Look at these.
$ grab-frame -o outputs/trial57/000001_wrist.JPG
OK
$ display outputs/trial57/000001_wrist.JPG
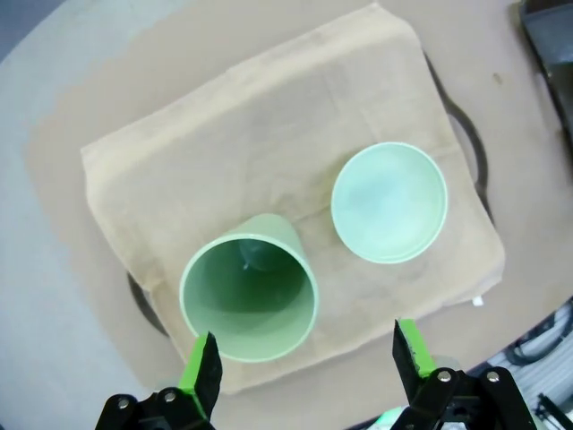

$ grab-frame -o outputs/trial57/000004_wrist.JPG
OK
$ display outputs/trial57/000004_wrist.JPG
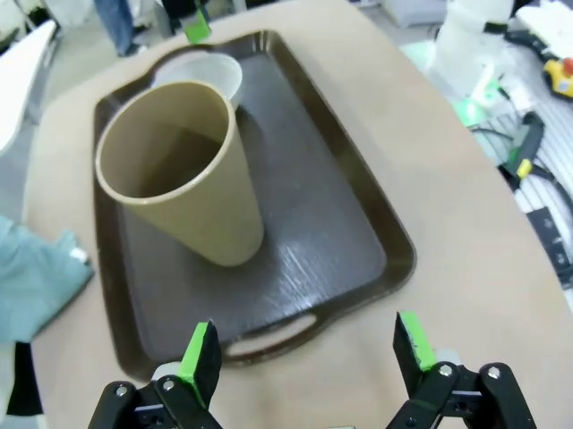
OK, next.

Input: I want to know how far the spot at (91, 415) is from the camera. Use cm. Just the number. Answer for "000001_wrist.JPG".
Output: 41.4
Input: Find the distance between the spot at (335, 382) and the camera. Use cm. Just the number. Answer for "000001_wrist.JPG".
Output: 38.7
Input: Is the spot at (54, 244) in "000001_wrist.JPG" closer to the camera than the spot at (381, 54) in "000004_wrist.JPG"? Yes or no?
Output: yes
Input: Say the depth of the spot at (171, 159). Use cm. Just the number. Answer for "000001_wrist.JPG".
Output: 33.4
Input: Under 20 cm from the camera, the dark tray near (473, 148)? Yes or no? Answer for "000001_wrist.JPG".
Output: no
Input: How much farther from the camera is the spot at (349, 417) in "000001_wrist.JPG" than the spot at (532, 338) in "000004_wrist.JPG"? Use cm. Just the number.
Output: 16.1
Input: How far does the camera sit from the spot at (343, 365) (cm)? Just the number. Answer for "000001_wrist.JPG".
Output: 38.3
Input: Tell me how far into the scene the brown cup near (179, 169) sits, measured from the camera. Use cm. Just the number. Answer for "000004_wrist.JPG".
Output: 23.9
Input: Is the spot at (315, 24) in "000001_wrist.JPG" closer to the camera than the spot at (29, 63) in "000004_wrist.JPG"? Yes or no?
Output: yes
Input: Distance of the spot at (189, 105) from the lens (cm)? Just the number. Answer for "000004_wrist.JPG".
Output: 19.6
